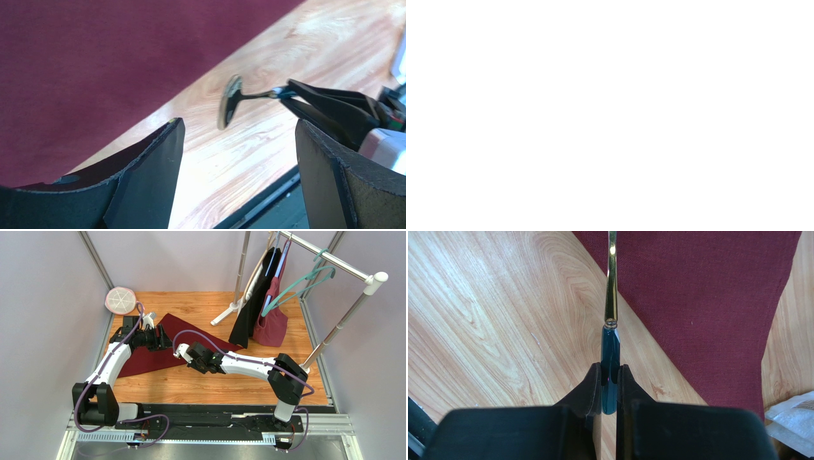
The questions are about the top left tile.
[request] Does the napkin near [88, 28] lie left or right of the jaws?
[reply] Left
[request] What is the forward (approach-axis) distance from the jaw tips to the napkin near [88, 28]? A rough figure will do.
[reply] About 10 centimeters
